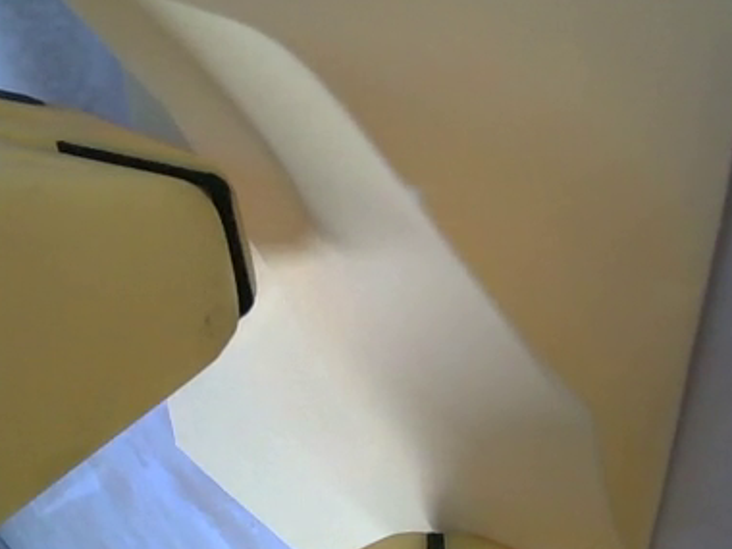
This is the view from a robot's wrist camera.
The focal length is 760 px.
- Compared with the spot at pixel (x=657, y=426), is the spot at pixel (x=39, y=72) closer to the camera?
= No.
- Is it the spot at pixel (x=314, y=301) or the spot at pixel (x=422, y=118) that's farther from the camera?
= spot at pixel (x=314, y=301)
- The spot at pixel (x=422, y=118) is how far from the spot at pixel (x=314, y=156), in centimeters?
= 1.9
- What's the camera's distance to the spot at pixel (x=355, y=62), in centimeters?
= 7.9
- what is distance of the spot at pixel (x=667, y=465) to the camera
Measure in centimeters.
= 6.4
